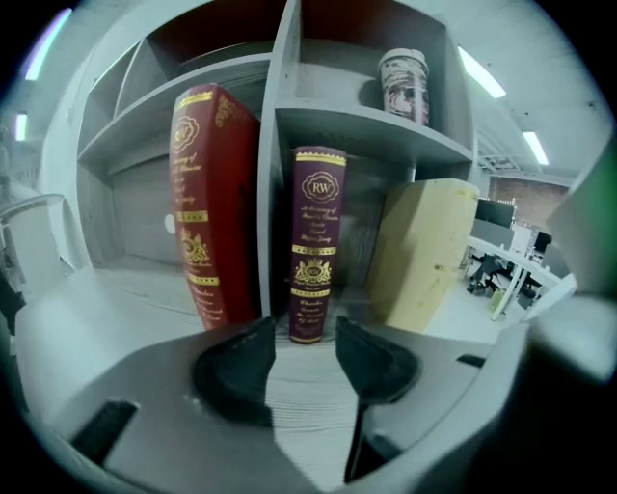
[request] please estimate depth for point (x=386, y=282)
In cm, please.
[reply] 21.2
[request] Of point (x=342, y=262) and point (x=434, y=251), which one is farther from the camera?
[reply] point (x=342, y=262)
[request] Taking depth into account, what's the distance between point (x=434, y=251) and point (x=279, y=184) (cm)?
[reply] 18.9
